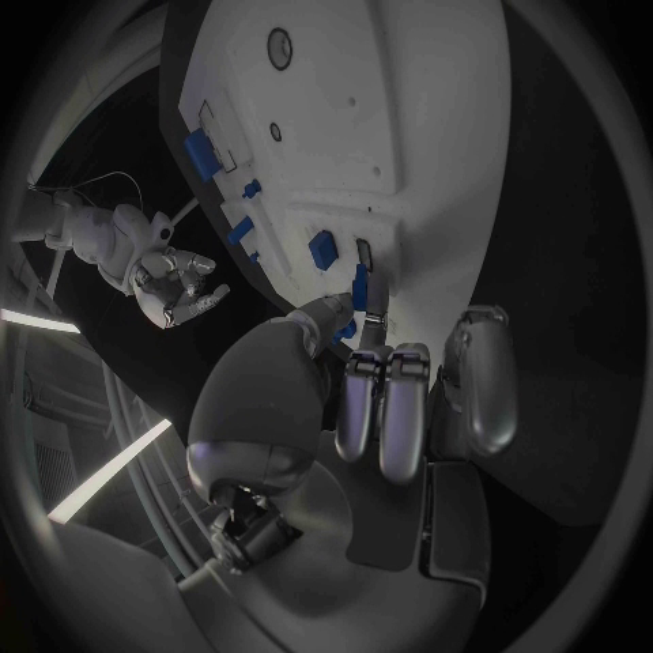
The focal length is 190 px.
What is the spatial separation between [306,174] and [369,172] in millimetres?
53

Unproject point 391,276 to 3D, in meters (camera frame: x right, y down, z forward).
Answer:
(0.044, -0.029, 0.125)

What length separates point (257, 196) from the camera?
0.20 m

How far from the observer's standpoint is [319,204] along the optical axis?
0.14m

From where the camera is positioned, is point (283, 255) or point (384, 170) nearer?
point (384, 170)

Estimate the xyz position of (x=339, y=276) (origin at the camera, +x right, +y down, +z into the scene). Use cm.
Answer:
(1.0, -4.2, 18.8)

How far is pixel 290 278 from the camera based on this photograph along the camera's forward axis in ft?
0.97

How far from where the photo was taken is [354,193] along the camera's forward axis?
0.11 m

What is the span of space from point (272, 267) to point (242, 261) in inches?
11.70

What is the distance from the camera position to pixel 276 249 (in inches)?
9.41

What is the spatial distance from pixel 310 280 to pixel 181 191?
4.353 feet

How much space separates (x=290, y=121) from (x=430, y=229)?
102 mm

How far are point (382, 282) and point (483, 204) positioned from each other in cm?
7.6

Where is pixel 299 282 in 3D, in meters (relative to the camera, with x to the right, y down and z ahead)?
(-0.045, -0.056, 0.276)

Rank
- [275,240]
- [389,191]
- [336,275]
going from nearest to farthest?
[389,191] → [336,275] → [275,240]

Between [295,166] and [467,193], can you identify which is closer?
[467,193]

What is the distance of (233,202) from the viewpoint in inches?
9.30

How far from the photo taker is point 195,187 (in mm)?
393

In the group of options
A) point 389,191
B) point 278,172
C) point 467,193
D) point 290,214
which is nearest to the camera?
point 467,193

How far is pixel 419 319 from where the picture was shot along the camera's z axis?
142 mm

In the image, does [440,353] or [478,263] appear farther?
[440,353]

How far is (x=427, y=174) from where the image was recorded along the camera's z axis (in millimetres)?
70

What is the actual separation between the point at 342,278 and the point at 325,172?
9.3 cm
